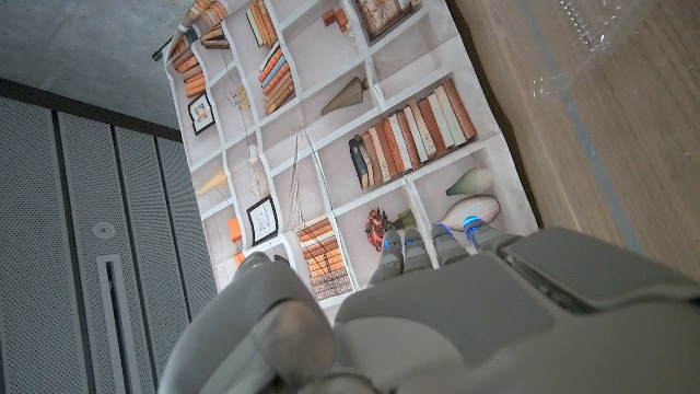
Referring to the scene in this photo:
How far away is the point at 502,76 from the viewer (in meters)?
0.406

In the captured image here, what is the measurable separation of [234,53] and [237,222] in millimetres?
468

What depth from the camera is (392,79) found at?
0.547m

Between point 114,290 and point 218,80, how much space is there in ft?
3.235

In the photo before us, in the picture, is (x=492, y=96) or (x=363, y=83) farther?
(x=363, y=83)

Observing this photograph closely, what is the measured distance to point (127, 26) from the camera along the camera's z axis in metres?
0.940

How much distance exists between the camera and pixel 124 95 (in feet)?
3.976

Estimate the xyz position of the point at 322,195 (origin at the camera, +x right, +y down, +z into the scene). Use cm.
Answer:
(-7.3, -3.2, 61.4)

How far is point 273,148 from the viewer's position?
67.5 cm

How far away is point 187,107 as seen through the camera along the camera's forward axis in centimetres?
82.1

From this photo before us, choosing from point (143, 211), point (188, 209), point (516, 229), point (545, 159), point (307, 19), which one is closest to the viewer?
point (545, 159)

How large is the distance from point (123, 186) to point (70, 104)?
15.25 inches

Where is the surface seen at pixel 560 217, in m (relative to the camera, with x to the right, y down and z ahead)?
(0.322, 0.012, 0.372)

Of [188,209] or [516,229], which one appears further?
[188,209]

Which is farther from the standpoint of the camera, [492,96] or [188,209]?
[188,209]

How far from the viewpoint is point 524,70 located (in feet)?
1.073

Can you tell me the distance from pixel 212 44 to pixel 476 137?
81.4 centimetres

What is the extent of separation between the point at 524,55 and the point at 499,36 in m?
0.081

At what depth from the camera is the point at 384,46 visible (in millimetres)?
576

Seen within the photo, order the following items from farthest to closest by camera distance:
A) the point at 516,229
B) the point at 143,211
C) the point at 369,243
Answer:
the point at 143,211 → the point at 369,243 → the point at 516,229

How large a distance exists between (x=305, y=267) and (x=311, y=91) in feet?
1.415

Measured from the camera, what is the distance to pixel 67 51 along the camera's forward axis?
95.5cm

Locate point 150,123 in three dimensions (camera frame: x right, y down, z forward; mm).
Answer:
(-1181, -464, 1426)
